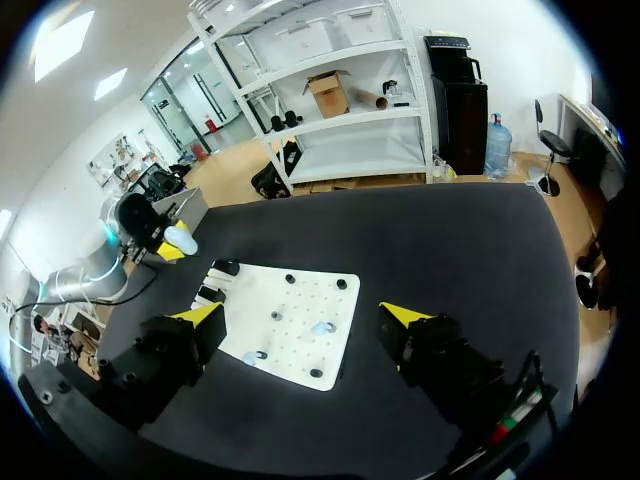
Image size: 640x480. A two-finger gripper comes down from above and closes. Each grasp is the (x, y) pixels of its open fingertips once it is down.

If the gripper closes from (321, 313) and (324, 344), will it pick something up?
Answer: Yes

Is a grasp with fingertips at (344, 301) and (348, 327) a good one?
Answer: No

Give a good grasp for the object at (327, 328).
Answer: [[323, 317], [325, 339]]

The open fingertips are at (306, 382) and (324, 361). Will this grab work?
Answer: Yes

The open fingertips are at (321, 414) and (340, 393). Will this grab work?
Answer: No

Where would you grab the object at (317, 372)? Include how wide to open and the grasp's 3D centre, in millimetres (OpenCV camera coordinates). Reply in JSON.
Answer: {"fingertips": [[308, 383], [325, 362]], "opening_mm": 34, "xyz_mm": [11, 166, 211]}

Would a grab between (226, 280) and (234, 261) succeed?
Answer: Yes

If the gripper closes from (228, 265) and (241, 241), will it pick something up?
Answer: No

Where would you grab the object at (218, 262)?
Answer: [[216, 273], [245, 268]]

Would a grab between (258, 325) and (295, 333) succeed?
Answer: No

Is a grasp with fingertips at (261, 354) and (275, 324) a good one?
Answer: No

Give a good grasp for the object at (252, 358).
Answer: [[250, 351], [269, 368]]

